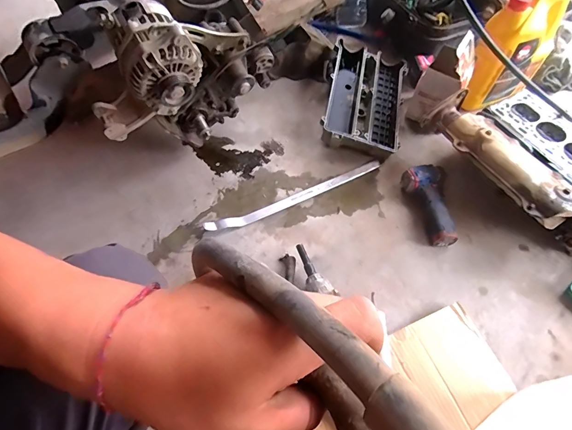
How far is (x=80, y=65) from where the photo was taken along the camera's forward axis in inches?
27.57

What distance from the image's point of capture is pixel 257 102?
1025 millimetres

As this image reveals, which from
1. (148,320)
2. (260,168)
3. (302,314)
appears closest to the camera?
(302,314)

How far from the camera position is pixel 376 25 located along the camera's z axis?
47.11 inches

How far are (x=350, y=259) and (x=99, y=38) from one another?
0.67 m

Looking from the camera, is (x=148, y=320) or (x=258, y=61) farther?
(x=258, y=61)

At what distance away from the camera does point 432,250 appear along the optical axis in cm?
78.5

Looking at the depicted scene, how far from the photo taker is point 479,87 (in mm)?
959

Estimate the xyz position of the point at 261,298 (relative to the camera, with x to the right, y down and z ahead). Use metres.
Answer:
(-0.011, 0.038, 0.161)

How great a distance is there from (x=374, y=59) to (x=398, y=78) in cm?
9.1

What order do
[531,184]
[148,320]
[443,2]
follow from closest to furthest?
1. [148,320]
2. [531,184]
3. [443,2]

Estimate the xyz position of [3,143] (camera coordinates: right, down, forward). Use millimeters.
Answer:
(-562, -142, 719)

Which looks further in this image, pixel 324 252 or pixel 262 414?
pixel 324 252

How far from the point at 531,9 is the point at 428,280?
670 millimetres

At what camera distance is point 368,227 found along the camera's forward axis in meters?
0.82

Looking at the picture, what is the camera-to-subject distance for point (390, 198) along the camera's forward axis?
34.04 inches

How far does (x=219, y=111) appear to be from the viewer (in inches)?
32.55

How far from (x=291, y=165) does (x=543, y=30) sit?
0.71 m

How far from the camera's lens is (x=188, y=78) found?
604 millimetres

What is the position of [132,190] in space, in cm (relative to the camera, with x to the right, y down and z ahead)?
(-37.5, -5.8, 87.2)

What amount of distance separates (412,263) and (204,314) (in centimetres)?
67.8

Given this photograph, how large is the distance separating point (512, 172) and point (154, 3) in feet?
2.47

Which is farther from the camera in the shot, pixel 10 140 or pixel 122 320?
pixel 10 140
